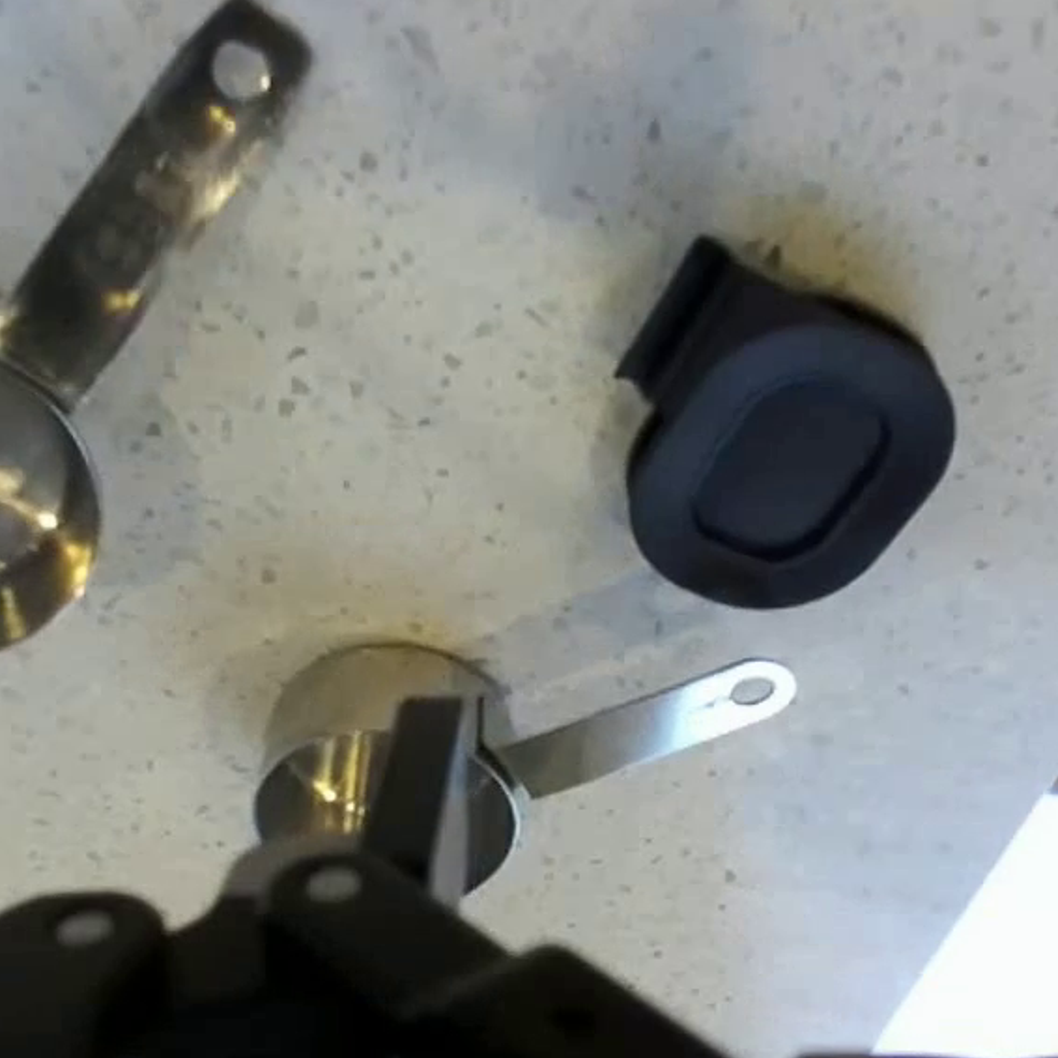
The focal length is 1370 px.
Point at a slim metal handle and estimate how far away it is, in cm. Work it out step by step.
Position in the image: (212, 111)
Endpoints: (28, 373), (277, 20)
Size in the image = sqrt((277 - 28)**2 + (373 - 20)**2) = 432 px
Actual size ~ 6.8 cm
Distance from the camera = focal length * actual size / size in the image = 1370 * 6.8 / 432 = 21.6 cm
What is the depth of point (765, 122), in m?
0.227
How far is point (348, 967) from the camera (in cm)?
10.4
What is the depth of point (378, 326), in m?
0.248
